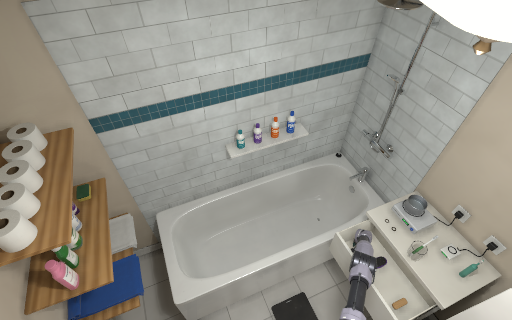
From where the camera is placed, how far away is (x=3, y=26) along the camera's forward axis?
105.5 cm

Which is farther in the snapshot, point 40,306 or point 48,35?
point 40,306

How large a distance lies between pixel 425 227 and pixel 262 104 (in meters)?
1.238

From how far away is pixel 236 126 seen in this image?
6.145 feet

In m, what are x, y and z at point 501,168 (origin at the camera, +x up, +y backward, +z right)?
(-0.041, -1.351, 1.193)

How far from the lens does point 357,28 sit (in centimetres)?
171.0

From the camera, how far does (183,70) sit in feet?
4.763

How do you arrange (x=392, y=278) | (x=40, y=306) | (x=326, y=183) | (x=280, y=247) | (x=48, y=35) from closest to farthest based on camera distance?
1. (x=48, y=35)
2. (x=40, y=306)
3. (x=392, y=278)
4. (x=280, y=247)
5. (x=326, y=183)

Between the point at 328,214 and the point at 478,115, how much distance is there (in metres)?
1.497

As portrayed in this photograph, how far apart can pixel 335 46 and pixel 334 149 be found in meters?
1.044

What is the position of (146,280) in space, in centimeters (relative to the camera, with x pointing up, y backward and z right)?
(-101.5, -234.4, -92.3)

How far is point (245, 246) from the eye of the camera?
241.4cm

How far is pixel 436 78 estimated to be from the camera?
151.6 centimetres

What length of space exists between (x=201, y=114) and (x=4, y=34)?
913mm

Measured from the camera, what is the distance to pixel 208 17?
131.9cm

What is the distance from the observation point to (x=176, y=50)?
1366mm

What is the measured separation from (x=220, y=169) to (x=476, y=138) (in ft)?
5.146

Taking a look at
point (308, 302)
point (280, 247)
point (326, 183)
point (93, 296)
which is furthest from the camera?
point (326, 183)

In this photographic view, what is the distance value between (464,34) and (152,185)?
1980 mm

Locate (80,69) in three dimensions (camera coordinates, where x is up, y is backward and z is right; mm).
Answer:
(408, -1255, -792)

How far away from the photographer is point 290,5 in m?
1.439

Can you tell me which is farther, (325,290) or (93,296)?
(325,290)

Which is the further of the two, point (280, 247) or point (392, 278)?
point (280, 247)
